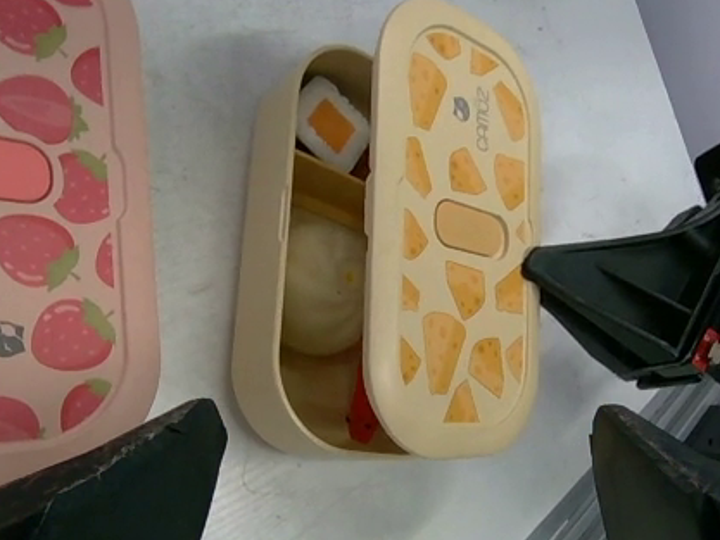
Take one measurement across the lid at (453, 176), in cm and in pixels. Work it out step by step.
Physical size ≈ 18.5 cm
Edge pixels: (450, 456), (455, 8)
Size in the image = √((455 - 450)² + (456 - 8)²) = 448 px
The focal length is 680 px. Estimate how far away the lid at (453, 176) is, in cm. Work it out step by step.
Depth = focal length · physical size / size in the image = 680 · 18.5 / 448 = 28.1 cm
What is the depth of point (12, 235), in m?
0.197
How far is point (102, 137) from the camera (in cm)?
21.9
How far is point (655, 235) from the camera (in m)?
0.313
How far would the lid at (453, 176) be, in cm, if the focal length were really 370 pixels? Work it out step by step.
Depth = focal length · physical size / size in the image = 370 · 18.5 / 448 = 15.3 cm
